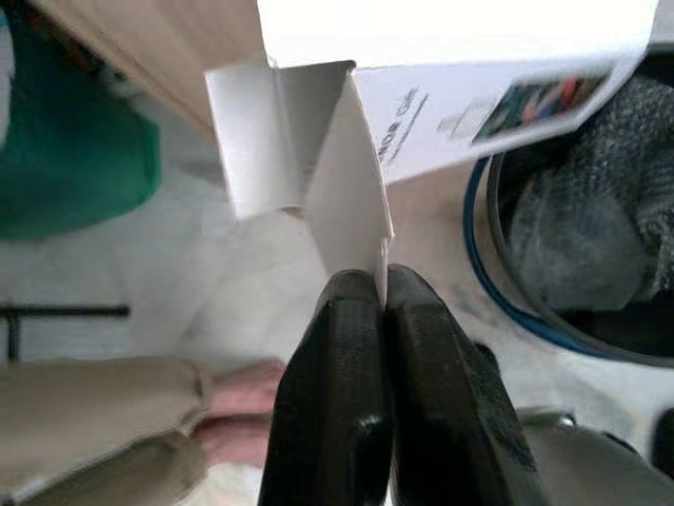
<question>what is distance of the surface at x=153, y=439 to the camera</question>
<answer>574 millimetres</answer>
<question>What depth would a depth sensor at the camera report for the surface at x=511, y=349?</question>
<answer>636 millimetres</answer>
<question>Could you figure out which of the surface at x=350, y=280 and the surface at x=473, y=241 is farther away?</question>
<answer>The surface at x=473, y=241</answer>
